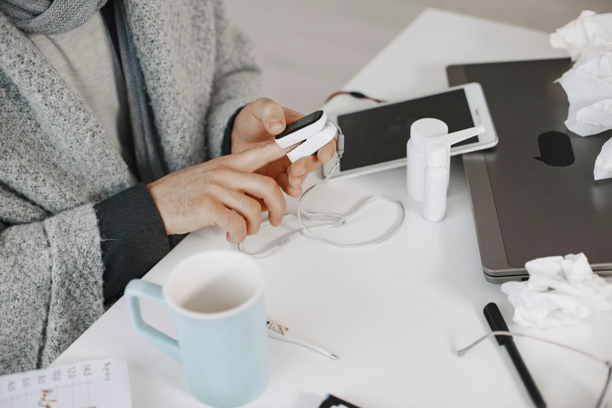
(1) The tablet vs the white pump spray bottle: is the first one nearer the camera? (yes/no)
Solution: no
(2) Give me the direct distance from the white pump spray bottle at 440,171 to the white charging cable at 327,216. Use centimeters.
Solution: They're about 13.0 centimeters apart.
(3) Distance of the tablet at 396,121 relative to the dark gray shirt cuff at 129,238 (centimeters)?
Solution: I'd say 32.0 centimeters.
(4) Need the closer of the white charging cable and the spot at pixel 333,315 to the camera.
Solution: Should be the spot at pixel 333,315.
